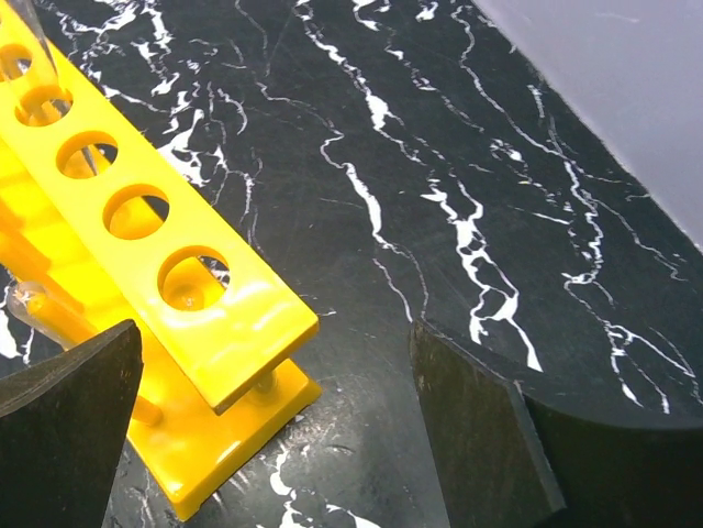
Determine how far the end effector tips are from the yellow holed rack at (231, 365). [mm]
Roughly 25 millimetres
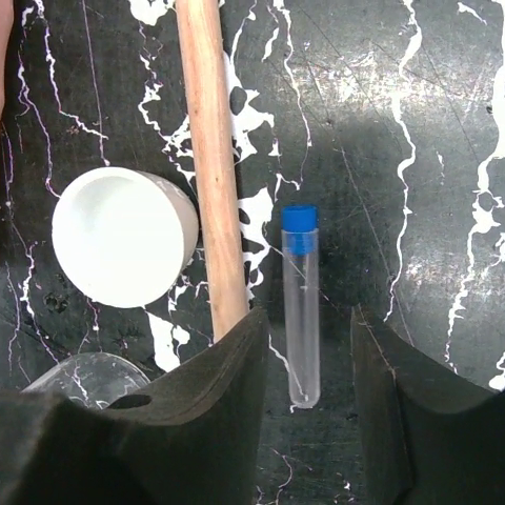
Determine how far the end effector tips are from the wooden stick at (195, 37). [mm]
Roughly 96 millimetres
